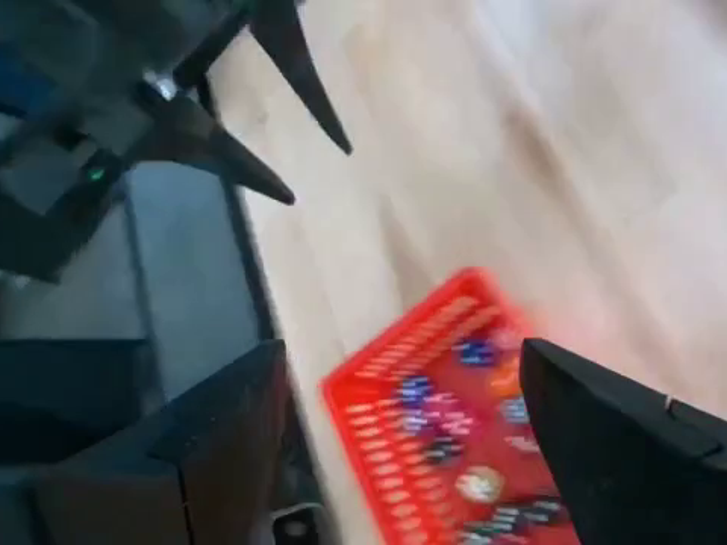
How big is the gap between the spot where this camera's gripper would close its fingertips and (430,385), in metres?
0.179

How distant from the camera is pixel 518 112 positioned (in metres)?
0.278

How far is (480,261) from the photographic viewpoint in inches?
11.09

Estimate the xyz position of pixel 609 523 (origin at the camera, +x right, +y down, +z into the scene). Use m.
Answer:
(0.038, 0.038, 0.074)

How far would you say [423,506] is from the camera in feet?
0.842

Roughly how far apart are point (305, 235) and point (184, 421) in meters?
0.310

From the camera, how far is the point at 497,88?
11.34 inches

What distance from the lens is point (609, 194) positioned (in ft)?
0.795

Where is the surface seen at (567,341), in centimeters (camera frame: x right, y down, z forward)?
(10.3, 3.5, 24.7)

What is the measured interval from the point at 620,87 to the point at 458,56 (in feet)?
0.336

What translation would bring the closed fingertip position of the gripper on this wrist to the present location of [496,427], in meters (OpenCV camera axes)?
(0.058, 0.062, 0.146)

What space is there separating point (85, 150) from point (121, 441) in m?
0.164

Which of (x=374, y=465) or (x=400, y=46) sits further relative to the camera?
(x=400, y=46)

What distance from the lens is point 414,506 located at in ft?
0.829

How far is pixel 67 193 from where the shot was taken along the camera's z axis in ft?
0.647

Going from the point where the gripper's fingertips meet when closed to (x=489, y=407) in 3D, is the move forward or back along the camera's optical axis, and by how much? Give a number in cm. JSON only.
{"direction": "forward", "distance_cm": 14.9}

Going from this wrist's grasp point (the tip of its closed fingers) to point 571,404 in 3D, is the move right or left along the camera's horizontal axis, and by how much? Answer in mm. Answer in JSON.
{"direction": "right", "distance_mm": 24}

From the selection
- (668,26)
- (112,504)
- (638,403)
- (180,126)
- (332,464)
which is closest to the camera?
(112,504)

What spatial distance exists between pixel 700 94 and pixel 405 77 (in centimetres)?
17.5

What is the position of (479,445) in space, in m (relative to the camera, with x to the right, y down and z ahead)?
(0.061, 0.092, 0.259)

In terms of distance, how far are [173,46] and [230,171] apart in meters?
0.058

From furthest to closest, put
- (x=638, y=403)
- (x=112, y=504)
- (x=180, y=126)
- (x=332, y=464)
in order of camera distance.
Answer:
(x=332, y=464) > (x=180, y=126) > (x=638, y=403) > (x=112, y=504)

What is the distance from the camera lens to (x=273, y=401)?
0.093 m

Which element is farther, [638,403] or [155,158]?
[155,158]

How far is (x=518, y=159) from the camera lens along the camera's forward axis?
0.901ft

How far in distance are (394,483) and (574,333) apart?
0.394 ft

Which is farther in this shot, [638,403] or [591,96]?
[591,96]
